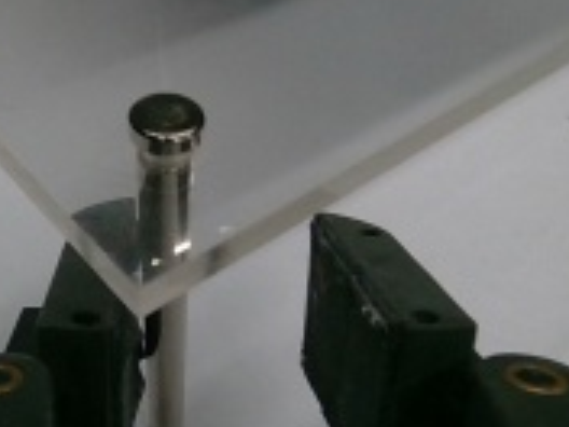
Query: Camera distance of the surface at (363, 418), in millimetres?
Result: 83 mm
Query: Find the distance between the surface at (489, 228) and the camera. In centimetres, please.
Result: 17.1 cm
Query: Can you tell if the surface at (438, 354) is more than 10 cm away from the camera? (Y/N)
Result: N
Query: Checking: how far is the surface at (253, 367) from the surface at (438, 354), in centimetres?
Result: 6.1 cm
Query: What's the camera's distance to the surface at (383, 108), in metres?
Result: 0.186 m
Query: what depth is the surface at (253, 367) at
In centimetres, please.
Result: 13.2 cm
